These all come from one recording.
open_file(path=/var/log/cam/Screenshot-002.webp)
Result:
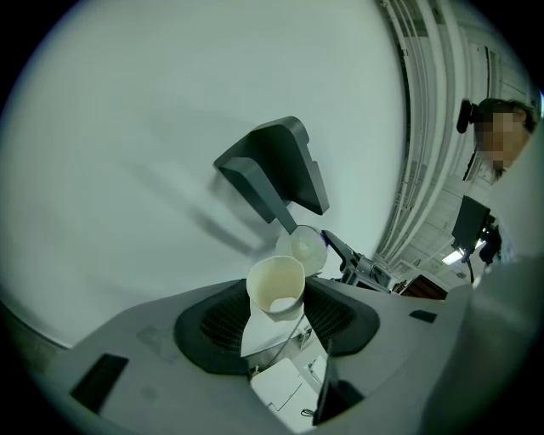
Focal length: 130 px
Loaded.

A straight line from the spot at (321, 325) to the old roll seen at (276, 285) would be 4.8 cm long.
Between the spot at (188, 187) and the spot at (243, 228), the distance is 12.5 cm.
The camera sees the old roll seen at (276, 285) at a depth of 10.3 cm.
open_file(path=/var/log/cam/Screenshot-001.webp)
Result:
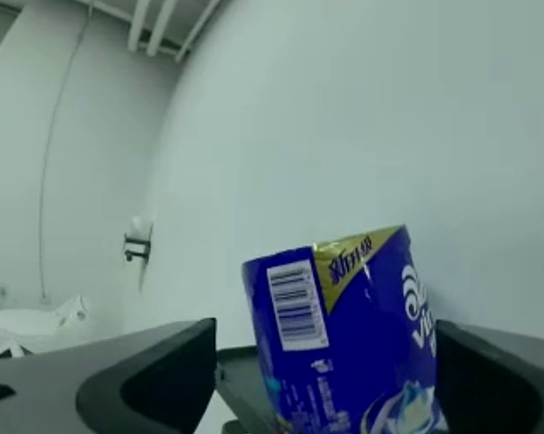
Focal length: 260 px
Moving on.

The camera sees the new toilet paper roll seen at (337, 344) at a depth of 9.4 cm.
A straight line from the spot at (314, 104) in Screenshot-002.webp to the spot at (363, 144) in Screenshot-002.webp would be 29.5 cm long.
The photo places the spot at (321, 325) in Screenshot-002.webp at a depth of 6.7 cm.
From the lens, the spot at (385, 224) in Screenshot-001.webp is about 19.3 cm away.
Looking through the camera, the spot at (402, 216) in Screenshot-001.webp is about 18.1 cm away.
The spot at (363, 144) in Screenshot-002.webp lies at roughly 37.8 cm from the camera.
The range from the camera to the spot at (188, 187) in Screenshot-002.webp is 16.7 cm.
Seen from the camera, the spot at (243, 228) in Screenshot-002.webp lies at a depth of 25.2 cm.
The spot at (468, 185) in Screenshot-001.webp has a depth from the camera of 14.1 cm.
